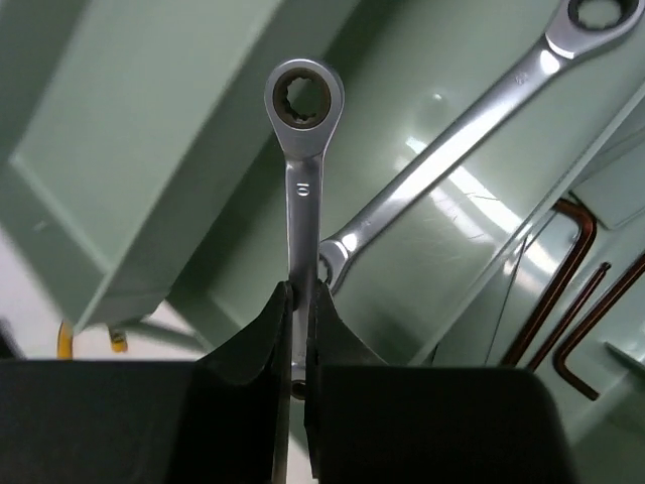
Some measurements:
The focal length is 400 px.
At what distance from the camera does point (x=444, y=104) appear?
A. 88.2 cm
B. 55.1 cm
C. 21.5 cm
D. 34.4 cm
C. 21.5 cm
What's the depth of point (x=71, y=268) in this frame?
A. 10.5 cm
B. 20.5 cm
B. 20.5 cm
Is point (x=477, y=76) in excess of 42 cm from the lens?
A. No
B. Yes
A. No
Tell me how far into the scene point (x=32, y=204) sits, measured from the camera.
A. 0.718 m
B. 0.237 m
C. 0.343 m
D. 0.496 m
B. 0.237 m
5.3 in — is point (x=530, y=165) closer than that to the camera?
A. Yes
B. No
B. No
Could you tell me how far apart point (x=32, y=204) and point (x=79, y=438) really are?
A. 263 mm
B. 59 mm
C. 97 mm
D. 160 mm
A. 263 mm
